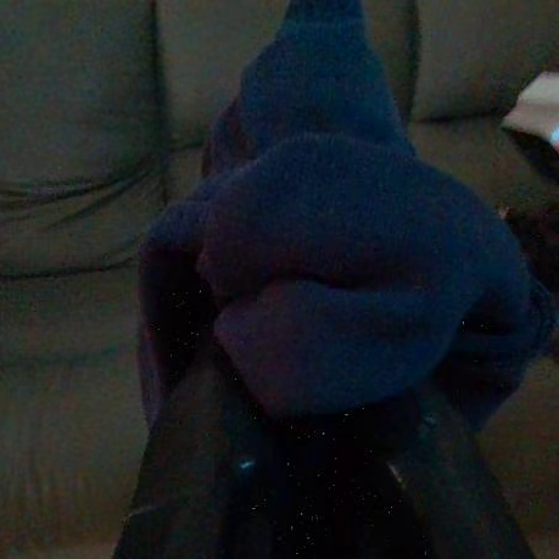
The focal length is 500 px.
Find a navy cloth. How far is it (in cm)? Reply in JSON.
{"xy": [350, 274], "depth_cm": 6.1}
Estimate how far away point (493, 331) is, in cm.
8.0
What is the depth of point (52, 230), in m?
0.892
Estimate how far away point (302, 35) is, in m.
0.089
